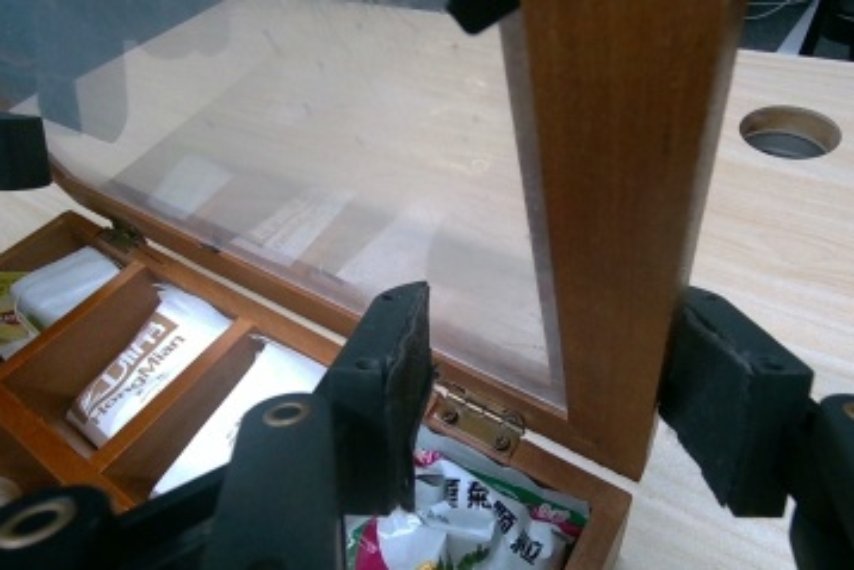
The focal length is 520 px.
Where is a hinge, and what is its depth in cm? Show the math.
Location: (471, 418)
Edge pixels: (466, 436), (484, 400)
Span in the image = √((484 − 466)² + (436 − 400)²) = 40 px
Real span ≈ 1.1 cm
Depth = focal length × real span ÷ span in the image = 520 × 1.1 ÷ 40 = 14.3 cm
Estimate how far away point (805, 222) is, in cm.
23.6
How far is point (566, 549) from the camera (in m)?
0.12
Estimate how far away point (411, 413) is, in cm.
8.2
